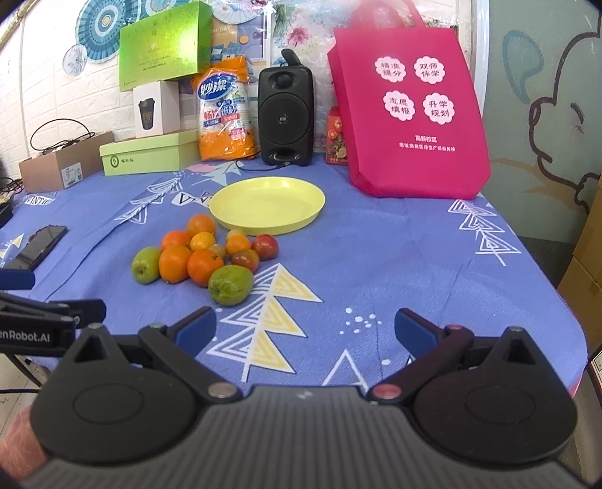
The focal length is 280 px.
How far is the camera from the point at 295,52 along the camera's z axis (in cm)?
62.8

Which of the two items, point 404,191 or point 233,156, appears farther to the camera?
point 233,156

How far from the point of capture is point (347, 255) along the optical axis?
356 mm

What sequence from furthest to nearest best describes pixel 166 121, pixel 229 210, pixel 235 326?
pixel 166 121
pixel 229 210
pixel 235 326

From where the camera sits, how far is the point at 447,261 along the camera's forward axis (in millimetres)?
334

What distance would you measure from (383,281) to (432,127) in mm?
401

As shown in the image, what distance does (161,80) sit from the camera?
60.0 cm

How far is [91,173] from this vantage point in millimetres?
712

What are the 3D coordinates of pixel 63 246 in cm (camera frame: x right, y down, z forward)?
(-42.9, 0.8, 36.7)

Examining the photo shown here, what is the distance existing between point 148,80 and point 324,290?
749 millimetres

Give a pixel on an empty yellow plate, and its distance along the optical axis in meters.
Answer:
(267, 205), 0.485 meters

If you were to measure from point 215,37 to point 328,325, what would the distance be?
31.40 inches

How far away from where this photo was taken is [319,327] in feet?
0.821

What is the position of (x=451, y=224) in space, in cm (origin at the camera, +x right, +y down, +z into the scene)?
(25.0, -3.0, 42.7)

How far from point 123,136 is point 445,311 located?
3.447 feet

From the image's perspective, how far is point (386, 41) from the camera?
52.0 centimetres

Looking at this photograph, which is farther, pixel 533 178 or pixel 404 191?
pixel 533 178

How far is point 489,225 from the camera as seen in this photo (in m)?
0.423
